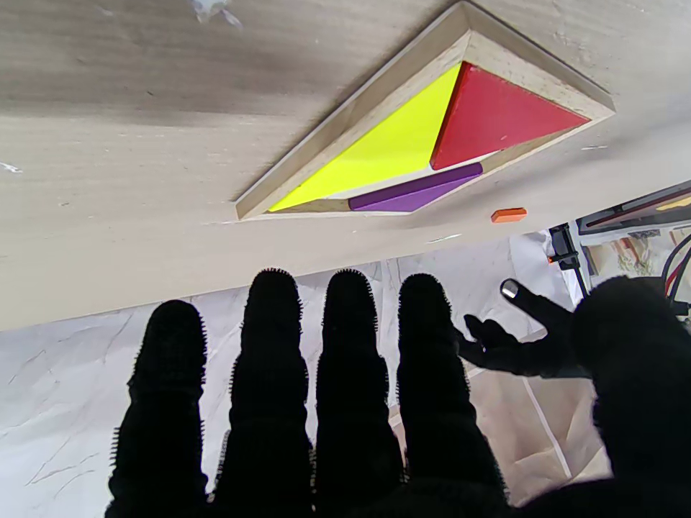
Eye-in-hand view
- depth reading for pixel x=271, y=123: 16.5 cm
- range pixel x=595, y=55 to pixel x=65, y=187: 24.2 cm
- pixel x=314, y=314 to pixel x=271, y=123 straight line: 54.3 cm
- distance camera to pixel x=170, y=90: 13.0 cm
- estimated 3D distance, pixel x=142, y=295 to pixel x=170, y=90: 34.8 cm
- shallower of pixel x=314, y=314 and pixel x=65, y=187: pixel x=65, y=187
